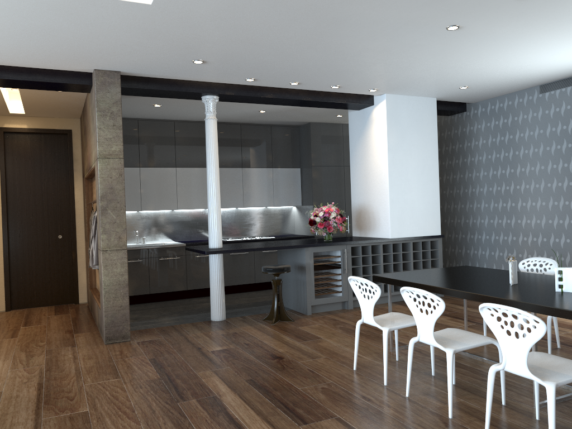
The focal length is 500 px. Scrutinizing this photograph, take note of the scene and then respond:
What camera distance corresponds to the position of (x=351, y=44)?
4878mm

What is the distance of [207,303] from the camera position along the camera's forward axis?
7.68 metres

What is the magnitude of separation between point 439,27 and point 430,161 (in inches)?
123

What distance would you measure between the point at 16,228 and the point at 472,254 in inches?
285

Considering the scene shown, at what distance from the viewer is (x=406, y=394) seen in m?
3.61

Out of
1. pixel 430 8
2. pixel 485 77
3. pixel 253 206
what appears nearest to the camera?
pixel 430 8

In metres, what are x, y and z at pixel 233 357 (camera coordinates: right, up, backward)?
(-0.50, -1.37, -4.76)

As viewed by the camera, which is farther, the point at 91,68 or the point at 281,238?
the point at 281,238

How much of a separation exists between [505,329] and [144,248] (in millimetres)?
6102

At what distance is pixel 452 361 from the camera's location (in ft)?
10.6

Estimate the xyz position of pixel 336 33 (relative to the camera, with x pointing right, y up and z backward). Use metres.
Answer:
(0.46, 1.66, -4.54)

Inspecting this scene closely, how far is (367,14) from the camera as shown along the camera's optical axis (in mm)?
4130

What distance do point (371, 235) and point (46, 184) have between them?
517 cm

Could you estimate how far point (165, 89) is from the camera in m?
5.99

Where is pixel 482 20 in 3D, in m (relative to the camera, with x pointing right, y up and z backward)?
(1.73, 1.70, -4.35)

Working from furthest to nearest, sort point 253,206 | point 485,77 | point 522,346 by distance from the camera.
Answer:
point 253,206, point 485,77, point 522,346

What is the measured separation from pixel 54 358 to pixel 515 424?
13.7ft

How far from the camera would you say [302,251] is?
259 inches

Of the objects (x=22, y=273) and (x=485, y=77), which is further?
(x=22, y=273)

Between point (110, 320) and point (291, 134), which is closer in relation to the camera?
point (110, 320)

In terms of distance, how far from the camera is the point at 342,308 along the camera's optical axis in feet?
22.4

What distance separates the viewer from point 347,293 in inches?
267

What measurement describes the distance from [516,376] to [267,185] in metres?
5.94
